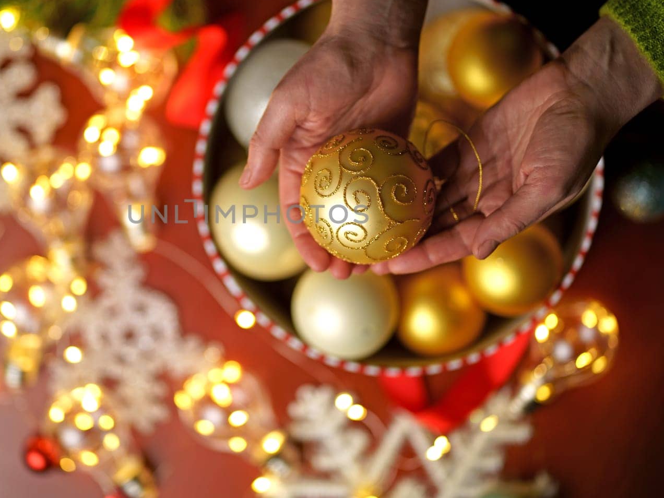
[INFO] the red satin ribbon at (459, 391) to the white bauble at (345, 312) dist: 12.5cm.
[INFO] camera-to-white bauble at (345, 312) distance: 72.5cm.
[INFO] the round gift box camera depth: 79.3cm.
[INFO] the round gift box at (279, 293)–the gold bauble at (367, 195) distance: 17.5cm.
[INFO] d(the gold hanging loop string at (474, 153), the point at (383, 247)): 12.0cm.
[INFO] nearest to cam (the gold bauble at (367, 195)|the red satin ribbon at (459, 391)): The gold bauble.
